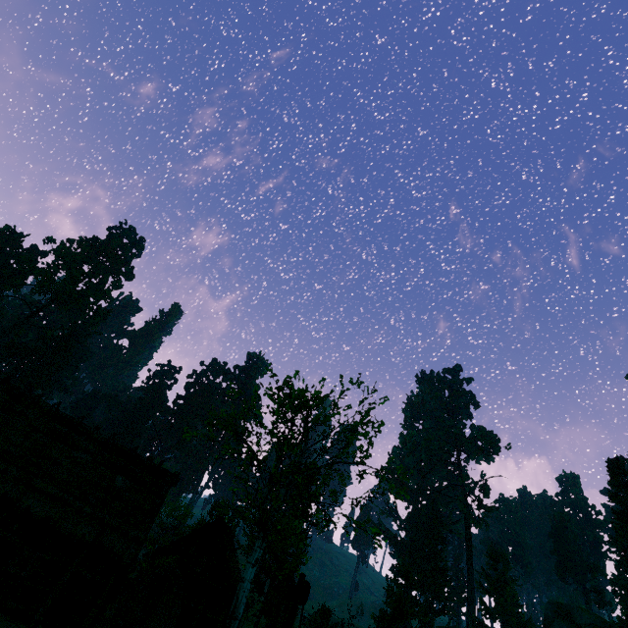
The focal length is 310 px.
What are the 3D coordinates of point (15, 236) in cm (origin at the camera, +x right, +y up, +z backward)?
(-6370, 1642, -6694)

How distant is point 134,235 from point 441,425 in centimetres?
8860

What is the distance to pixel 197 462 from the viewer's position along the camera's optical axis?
7631 centimetres

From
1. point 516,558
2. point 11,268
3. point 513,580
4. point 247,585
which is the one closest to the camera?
point 247,585

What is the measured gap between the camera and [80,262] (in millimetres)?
67688

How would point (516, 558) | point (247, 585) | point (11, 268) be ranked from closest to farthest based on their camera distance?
point (247, 585) < point (11, 268) < point (516, 558)

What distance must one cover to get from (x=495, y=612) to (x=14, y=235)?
111 metres

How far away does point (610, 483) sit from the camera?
3759 centimetres

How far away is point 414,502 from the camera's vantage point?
6981 centimetres

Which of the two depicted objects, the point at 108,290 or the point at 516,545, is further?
the point at 516,545

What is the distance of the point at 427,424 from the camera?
7619cm

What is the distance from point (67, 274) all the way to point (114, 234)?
57.1 feet

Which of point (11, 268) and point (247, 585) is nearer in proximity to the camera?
point (247, 585)

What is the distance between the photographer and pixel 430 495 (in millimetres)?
77500

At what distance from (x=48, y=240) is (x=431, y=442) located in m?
89.7

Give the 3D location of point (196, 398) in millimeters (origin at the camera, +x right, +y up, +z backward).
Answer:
(-28381, -20544, -76000)

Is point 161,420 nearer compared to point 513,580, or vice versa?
point 513,580

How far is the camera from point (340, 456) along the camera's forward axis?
1958 centimetres

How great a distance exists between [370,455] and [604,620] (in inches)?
1389

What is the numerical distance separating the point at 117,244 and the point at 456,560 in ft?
356

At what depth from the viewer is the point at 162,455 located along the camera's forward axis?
74.2 meters

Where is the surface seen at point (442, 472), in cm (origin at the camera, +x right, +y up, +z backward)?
(3059, -3785, -7500)

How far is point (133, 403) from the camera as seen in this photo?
232 ft
